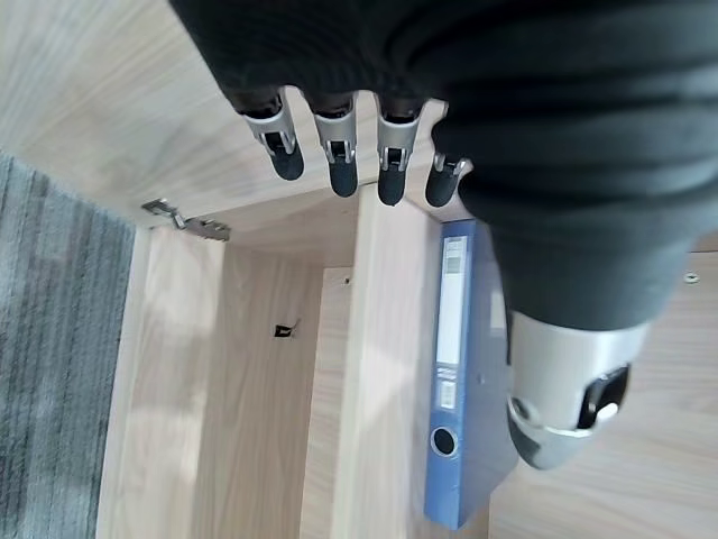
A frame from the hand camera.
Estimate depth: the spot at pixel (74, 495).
471 mm.
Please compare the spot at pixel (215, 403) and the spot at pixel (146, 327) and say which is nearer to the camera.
The spot at pixel (146, 327).
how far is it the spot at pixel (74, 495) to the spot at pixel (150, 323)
253 mm.
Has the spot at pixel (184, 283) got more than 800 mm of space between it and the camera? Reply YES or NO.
NO.
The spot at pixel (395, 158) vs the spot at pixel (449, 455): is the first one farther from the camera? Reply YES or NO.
NO.
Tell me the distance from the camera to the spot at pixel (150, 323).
484 mm.
